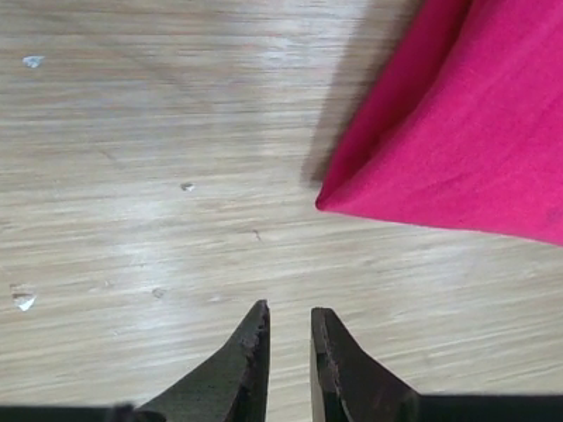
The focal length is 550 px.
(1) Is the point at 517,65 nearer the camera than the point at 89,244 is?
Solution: yes
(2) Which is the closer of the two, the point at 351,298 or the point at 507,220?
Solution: point at 507,220
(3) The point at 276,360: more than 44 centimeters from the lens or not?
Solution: no
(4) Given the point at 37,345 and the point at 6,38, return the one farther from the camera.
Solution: point at 37,345
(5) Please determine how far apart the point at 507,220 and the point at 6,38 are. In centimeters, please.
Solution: 17.3
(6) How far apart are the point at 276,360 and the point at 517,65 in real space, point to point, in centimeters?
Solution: 18.4
